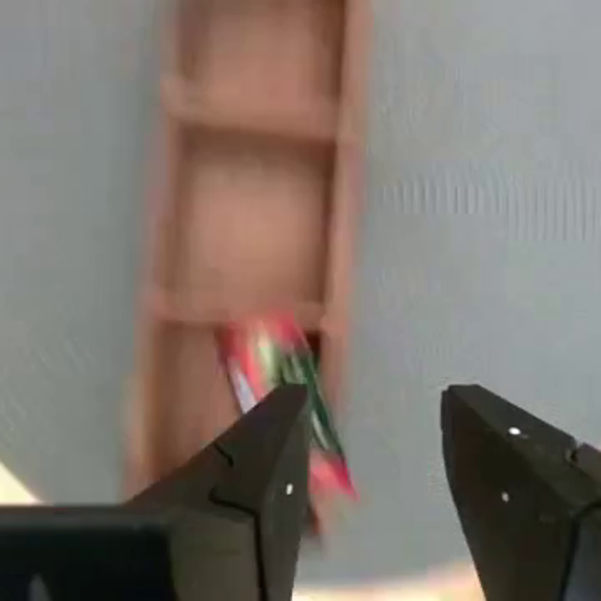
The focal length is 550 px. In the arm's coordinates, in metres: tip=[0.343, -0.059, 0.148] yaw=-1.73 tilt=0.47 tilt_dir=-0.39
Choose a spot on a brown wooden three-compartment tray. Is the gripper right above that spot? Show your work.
Brown wooden three-compartment tray: at (262, 85)
Where the gripper would land: (309, 373)
Offset right in the picture ≈ -0.024 m
Offset up in the picture ≈ 0.128 m
Picture right, in the arm's axes = (cos(yaw), sin(yaw)) = (cos(-1.73), sin(-1.73)) = (-0.159, -0.987)
Picture up, in the arm's axes = (-sin(yaw), cos(yaw)) = (0.987, -0.159)
Move = offset right * picture right + offset up * picture up = -0.024 * (-0.159, -0.987) + 0.128 * (0.987, -0.159) = (0.130, 0.003) m
Goal = tip + move = (0.343, -0.059) + (0.130, 0.003) = (0.473, -0.056) m
Distance to move = sqrt(0.130^2 + 0.003^2) = 0.130 m
Lined up (within 0.02 m)? 0.130 >= 0.02, so no
